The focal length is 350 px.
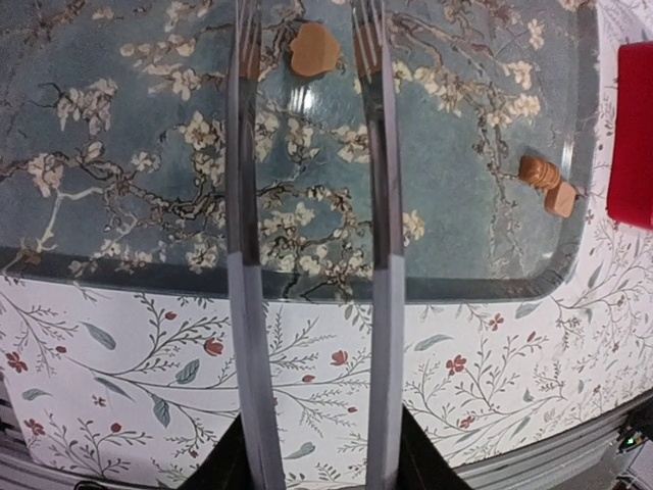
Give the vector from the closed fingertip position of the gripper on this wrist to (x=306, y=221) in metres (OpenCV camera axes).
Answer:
(-0.009, -0.062, 0.093)

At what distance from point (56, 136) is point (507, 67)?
0.277 m

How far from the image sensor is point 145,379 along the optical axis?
7.58 inches

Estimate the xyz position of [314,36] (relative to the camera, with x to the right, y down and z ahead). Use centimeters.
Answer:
(-0.4, -9.7, 14.7)

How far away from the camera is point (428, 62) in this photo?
0.179 m

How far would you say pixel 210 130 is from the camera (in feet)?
0.535

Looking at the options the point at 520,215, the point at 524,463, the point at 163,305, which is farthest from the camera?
the point at 524,463

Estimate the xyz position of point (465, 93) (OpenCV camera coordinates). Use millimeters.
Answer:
(87, -90, 188)

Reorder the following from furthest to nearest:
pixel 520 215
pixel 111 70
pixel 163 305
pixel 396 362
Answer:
1. pixel 520 215
2. pixel 163 305
3. pixel 111 70
4. pixel 396 362

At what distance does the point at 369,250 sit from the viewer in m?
0.199

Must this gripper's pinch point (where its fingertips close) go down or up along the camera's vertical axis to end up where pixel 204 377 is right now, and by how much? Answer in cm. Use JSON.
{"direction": "down", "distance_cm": 3.5}

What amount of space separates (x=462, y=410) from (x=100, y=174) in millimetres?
319

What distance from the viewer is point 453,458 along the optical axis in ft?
0.918

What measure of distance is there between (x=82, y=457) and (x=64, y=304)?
142 millimetres

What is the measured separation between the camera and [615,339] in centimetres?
31.1

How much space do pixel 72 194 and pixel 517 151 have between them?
27.5 cm

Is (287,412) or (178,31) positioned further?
(287,412)

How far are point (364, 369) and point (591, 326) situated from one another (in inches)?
10.34

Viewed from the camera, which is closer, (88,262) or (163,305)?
(88,262)

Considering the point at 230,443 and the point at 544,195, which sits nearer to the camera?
the point at 230,443

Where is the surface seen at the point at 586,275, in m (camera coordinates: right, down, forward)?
(0.248, 0.033, 0.263)

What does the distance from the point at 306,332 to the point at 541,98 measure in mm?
230

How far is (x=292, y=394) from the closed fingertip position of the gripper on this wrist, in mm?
137

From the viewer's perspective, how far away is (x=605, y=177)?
9.61 inches

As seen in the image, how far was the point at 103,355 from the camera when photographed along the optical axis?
0.183 meters

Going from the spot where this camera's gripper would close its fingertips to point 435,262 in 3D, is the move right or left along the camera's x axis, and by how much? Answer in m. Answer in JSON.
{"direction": "right", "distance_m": 0.070}

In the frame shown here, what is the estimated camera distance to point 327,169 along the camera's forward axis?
0.597ft
